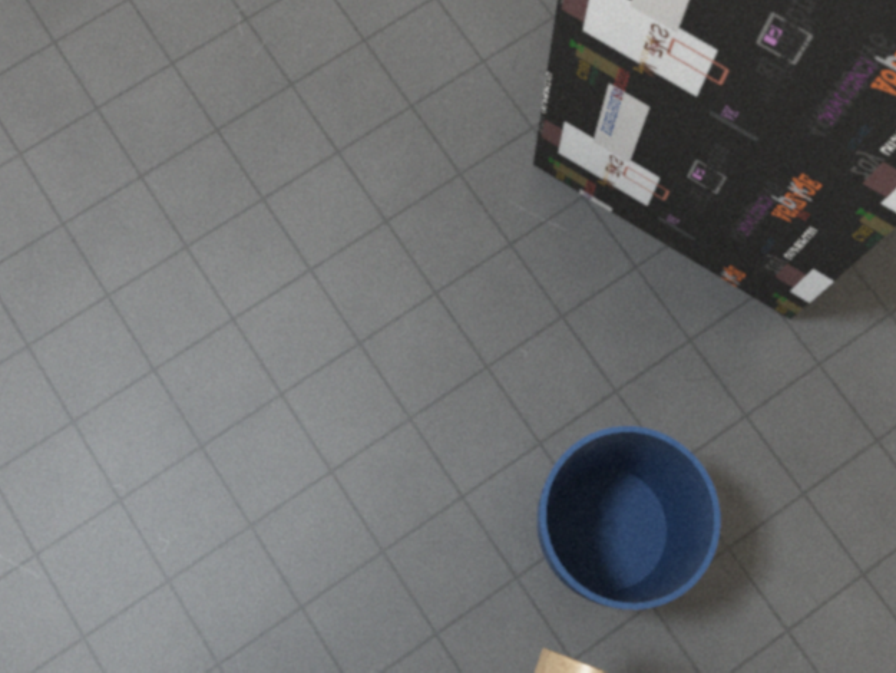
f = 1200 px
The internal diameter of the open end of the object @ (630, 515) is 43 mm.
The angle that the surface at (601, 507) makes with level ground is 0 deg.
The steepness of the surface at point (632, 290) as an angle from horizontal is 0 deg.
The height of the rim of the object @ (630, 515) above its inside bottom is 54 mm.
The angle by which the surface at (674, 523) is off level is 83 deg.
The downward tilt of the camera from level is 78 deg.
